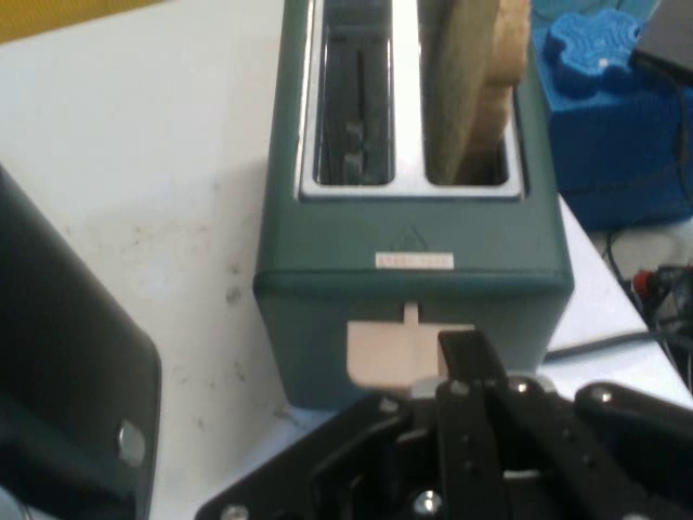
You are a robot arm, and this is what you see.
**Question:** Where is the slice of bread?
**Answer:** In the toaster's right slot

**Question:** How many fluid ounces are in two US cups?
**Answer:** Two US cups hold 16 US fluid ounces.

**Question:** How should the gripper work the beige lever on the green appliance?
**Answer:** Press it straight down gently and steadily until it catches.

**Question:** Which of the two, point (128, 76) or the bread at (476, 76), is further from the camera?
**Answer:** Point (128, 76)

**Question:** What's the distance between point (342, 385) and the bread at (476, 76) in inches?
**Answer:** ~6.5 in

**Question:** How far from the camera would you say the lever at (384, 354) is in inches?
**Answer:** ~10.1 in

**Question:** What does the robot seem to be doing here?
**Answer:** It seems to be making toast by operating the toaster's lever.

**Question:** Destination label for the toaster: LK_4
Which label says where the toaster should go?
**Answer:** The toaster should go to LK_4.

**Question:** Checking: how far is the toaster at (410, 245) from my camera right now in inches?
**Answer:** ~10.1 in

